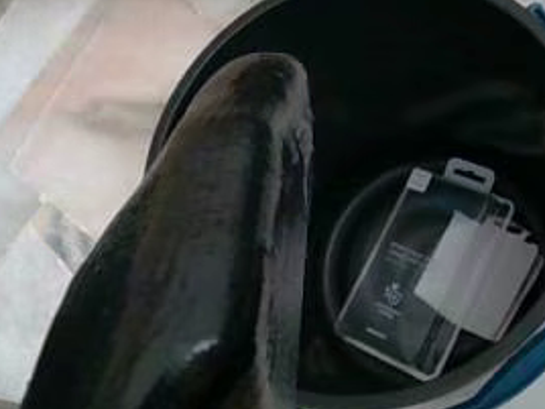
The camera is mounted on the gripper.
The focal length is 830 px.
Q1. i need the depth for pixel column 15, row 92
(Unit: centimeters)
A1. Roughly 99.5 cm.

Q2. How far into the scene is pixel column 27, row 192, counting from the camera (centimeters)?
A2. Depth: 94.1 cm.

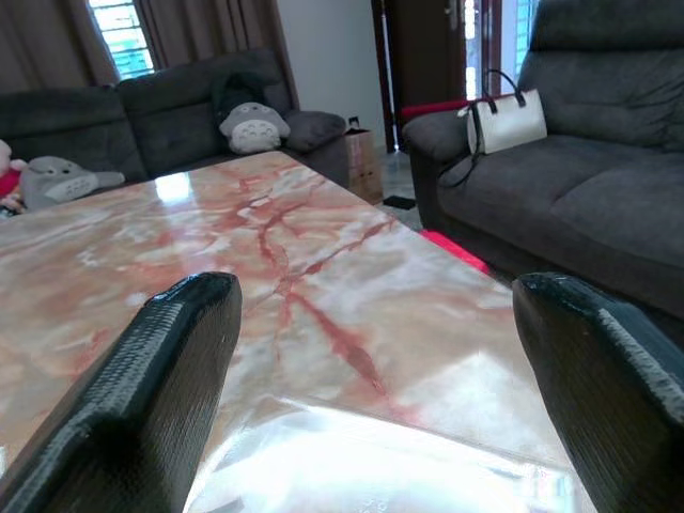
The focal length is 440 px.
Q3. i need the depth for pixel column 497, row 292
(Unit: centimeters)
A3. Roughly 34.3 cm.

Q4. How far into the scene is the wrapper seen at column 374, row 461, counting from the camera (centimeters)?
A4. Depth: 22.4 cm.

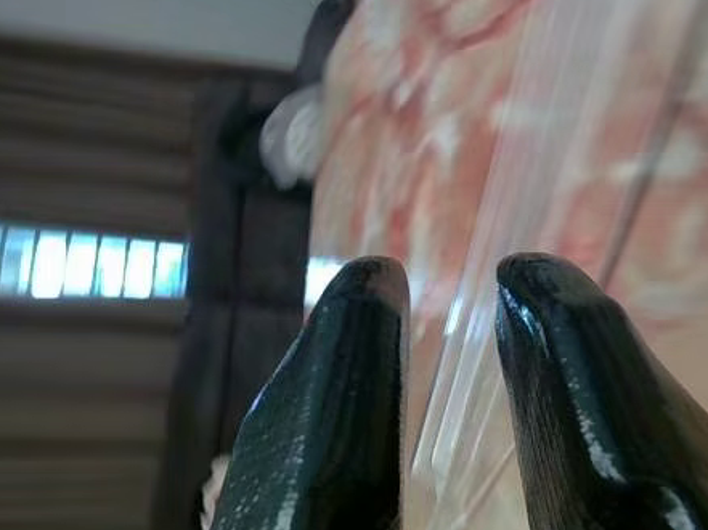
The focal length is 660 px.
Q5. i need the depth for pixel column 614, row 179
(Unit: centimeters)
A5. Roughly 20.5 cm.

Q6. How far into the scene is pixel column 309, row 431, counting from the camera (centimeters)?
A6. Depth: 6.2 cm.

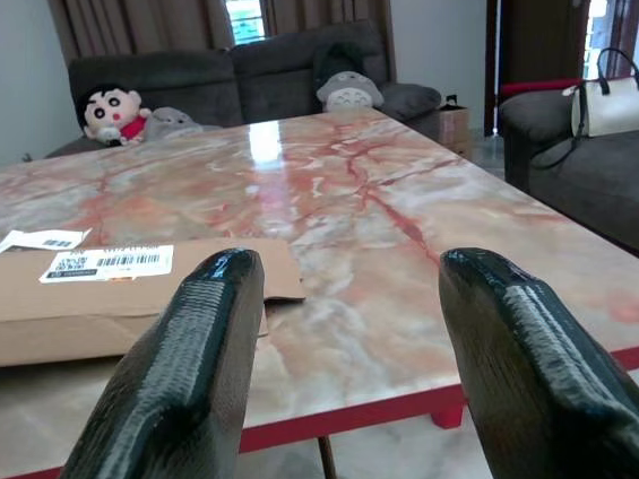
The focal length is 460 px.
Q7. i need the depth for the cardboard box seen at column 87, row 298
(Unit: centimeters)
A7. Roughly 32.2 cm.

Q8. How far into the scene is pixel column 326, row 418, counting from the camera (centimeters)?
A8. Depth: 24.2 cm.

